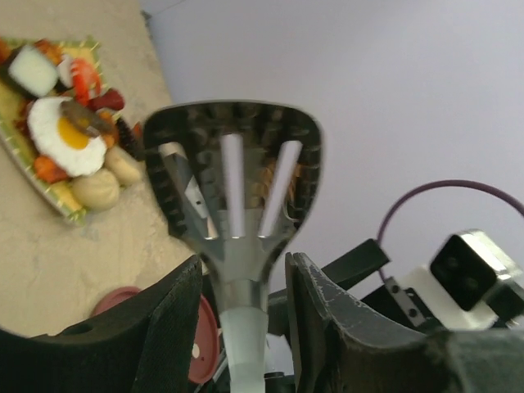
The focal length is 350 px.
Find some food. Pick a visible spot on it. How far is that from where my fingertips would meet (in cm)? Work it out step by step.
Where the fingertips would meet: at (249, 257), depth ≈ 14.8 cm
Food: at (27, 71), depth ≈ 35.3 cm
Ahead = object depth - fingertip depth = 35.3 - 14.8 = 20.5 cm
Right of the fingertips ≈ -23.7 cm
Down from the fingertips ≈ -15.4 cm
Total distance = √(ahead² + right² + down²) = √(20.5² + (-23.7)² + (-15.4)²) = 34.9 cm
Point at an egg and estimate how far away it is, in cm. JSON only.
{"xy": [75, 151], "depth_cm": 38.7}
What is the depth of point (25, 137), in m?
0.371
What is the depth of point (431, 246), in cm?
72.4
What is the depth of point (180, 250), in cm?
61.4
